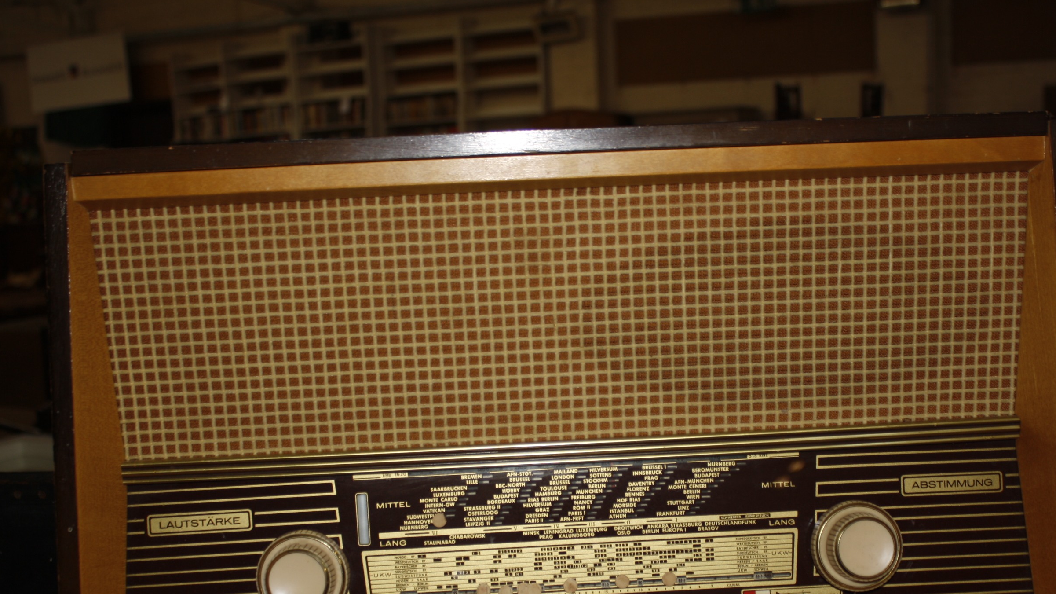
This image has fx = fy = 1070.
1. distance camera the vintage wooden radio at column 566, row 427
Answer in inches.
24.0 in
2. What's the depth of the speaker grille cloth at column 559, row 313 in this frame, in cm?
60.6 cm
